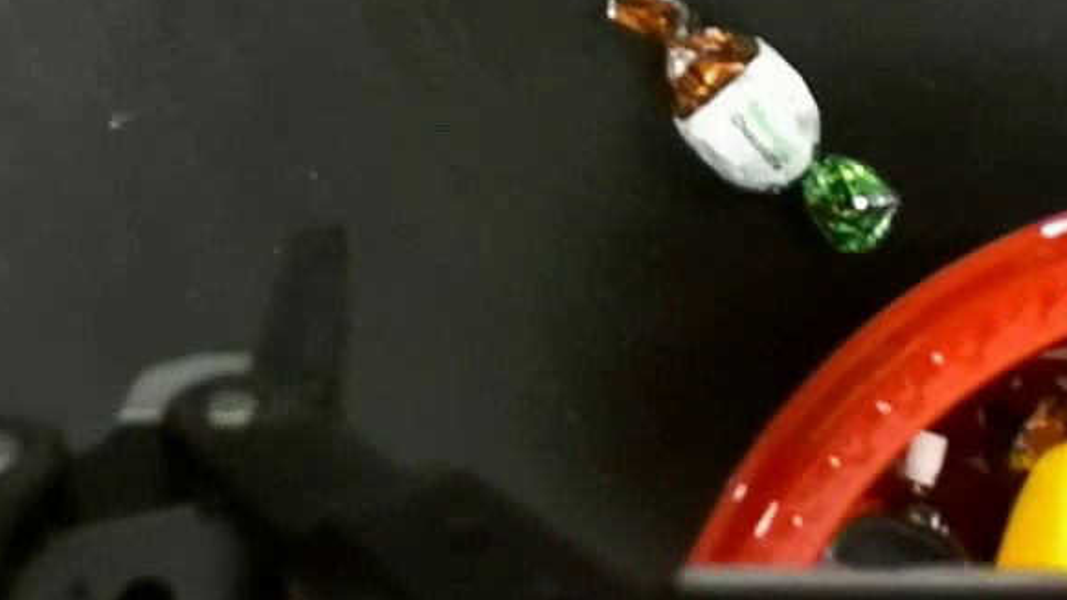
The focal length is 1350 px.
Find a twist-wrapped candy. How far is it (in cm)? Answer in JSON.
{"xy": [748, 118], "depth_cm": 22.5}
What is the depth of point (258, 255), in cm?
24.1
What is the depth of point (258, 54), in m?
0.228
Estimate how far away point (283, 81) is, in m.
0.230
